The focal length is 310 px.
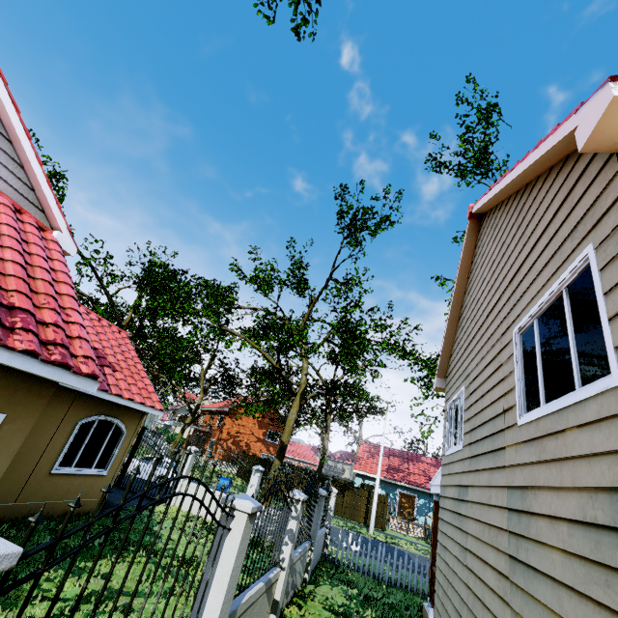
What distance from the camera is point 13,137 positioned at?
21.6ft

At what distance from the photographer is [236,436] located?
4019 centimetres

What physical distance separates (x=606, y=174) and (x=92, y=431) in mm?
12324

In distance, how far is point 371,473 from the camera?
98.6 ft

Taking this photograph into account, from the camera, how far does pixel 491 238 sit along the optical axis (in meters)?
6.54

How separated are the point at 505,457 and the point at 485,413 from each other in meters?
1.21

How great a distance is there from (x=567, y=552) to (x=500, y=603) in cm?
194

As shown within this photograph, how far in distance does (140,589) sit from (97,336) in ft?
25.2

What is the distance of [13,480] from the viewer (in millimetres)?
7434

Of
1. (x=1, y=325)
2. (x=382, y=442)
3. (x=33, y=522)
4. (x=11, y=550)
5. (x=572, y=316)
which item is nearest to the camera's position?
(x=11, y=550)

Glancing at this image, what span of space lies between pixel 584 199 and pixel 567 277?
81cm

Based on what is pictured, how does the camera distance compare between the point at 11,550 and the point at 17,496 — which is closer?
the point at 11,550

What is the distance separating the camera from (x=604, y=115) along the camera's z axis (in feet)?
8.41

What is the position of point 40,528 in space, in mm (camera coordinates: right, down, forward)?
(-6524, 5329, 7496)

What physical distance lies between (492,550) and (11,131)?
38.1 feet

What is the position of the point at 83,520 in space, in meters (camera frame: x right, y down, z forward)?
(-6.44, 6.05, 8.82)

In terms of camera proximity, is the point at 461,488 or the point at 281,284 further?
the point at 281,284

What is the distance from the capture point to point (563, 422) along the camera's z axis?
119 inches

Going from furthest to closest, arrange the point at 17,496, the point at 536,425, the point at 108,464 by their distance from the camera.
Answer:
the point at 108,464 > the point at 17,496 > the point at 536,425

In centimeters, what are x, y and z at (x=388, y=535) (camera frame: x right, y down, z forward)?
(592, 1682, 2295)

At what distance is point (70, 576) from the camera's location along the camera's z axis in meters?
5.80

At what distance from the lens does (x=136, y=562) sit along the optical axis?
7.22 metres

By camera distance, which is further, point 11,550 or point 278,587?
point 278,587
